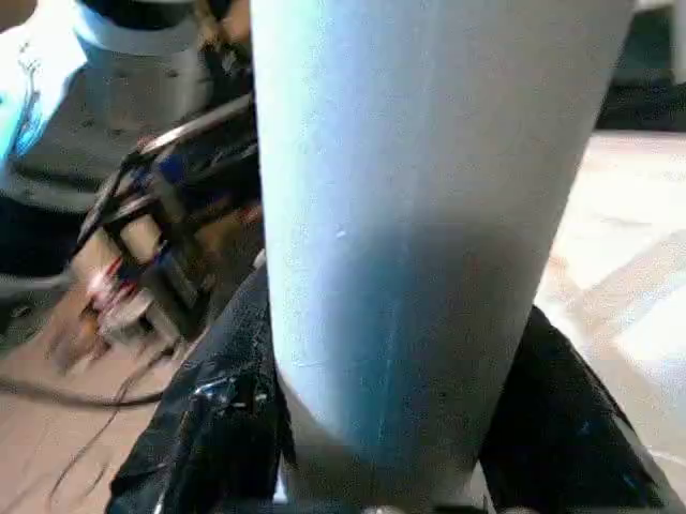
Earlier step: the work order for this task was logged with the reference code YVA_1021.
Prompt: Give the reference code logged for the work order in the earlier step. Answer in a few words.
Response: YVA_1021

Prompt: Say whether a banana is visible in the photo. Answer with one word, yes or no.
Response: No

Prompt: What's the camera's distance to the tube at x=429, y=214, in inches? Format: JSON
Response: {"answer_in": 2.0}

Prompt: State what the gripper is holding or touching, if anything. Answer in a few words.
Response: White tapered cylinder

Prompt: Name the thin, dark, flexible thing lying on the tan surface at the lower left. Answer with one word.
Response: Cable

